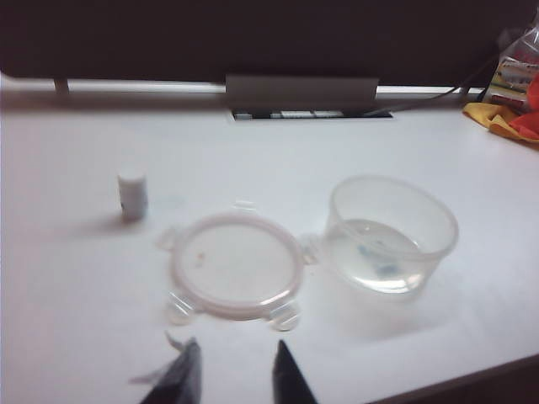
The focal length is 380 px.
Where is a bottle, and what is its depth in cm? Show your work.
Pixel: (131, 194)
Endpoints: (120, 199), (147, 196)
Size in pixels = sqrt((147 - 120)**2 + (199 - 196)**2) = 27 px
Real size ~ 3.3 cm
Distance = focal length * real size / size in pixels = 380 * 3.3 / 27 = 46.4 cm
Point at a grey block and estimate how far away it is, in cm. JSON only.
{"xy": [301, 89], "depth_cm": 85.7}
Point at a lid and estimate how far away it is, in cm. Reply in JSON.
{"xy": [237, 265], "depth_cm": 45.6}
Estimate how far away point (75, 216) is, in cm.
48.7
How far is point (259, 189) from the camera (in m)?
0.59
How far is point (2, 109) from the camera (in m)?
0.67
